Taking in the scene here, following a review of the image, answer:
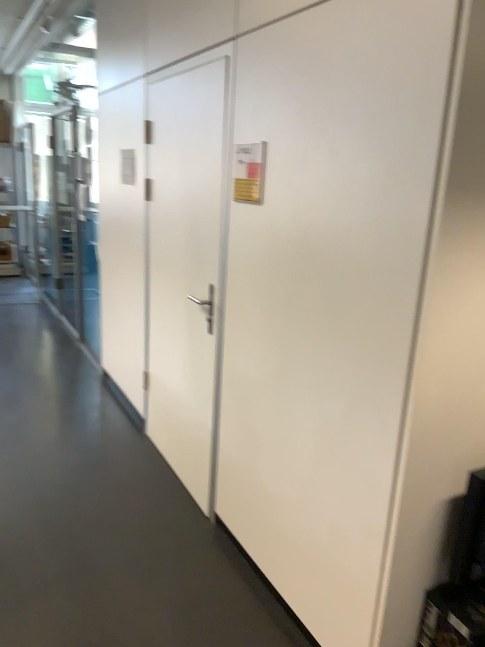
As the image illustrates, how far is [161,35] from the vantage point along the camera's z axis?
2.52m

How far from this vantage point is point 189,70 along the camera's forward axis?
247cm

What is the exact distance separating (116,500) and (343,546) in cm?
138

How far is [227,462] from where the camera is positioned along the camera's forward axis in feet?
7.83

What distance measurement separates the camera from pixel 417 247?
131cm

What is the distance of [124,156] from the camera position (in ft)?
12.1

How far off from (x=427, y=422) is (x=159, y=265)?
1915mm

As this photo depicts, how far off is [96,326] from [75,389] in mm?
491

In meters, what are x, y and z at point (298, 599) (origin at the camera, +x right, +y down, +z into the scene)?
(0.20, 1.01, 1.94)

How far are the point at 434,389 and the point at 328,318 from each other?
1.24 ft

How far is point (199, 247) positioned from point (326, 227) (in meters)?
0.95

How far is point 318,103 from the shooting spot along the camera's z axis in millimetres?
1630

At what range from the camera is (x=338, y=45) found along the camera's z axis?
1499 millimetres

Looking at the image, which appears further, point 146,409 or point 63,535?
point 146,409

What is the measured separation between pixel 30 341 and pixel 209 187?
321cm

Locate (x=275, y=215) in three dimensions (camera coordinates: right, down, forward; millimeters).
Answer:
(119, -358, 1904)

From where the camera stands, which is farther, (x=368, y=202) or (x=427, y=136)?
(x=368, y=202)

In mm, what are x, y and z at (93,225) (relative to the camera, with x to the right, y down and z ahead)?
(-1032, -637, 3768)

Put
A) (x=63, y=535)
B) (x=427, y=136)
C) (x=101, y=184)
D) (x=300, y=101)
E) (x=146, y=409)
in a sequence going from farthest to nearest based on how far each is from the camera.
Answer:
1. (x=101, y=184)
2. (x=146, y=409)
3. (x=63, y=535)
4. (x=300, y=101)
5. (x=427, y=136)

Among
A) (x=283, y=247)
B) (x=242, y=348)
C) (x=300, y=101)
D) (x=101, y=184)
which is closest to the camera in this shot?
(x=300, y=101)

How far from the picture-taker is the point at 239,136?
6.82 ft

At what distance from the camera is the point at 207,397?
2502 millimetres

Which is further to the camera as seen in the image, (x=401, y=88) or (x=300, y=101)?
(x=300, y=101)
